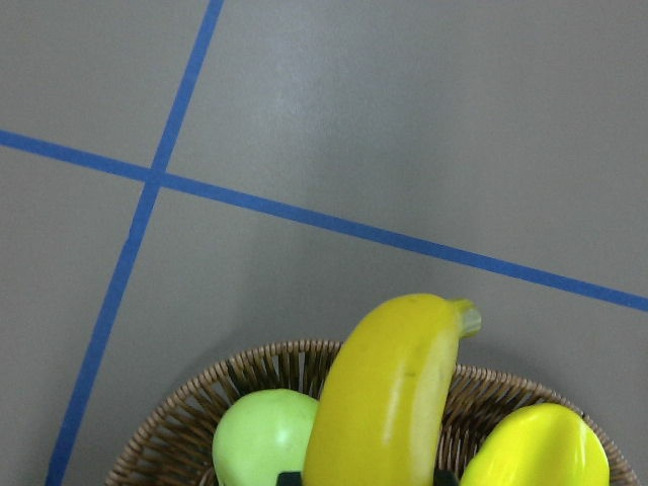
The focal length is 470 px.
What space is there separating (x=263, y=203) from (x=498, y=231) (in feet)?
0.548

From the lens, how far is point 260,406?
23.1 centimetres

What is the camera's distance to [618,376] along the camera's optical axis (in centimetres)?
32.2

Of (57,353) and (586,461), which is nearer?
(586,461)

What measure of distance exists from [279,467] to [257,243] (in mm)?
140

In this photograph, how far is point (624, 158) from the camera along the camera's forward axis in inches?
14.24

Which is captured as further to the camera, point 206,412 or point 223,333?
point 223,333

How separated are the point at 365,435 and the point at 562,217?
27.4 centimetres

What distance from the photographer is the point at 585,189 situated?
0.351 meters

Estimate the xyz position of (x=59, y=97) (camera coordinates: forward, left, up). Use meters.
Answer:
(0.311, 0.177, 0.096)

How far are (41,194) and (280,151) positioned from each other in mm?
156

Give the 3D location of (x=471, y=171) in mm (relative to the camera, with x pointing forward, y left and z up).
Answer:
(341, -107, 51)

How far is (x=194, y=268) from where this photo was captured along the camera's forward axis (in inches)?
11.73

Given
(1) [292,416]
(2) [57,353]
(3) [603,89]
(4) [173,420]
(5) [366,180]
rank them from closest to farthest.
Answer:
1. (1) [292,416]
2. (4) [173,420]
3. (2) [57,353]
4. (5) [366,180]
5. (3) [603,89]

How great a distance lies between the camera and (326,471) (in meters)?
0.133

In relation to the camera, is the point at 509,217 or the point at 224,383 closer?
the point at 224,383

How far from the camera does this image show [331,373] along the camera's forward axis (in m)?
0.161

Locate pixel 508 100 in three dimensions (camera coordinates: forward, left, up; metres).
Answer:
(0.359, -0.142, 0.108)

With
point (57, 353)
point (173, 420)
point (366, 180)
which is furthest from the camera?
point (366, 180)

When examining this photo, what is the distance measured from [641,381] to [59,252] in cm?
39.7

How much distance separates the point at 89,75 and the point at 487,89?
28.8 cm

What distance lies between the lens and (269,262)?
1.002 ft

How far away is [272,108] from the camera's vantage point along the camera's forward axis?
0.330 m
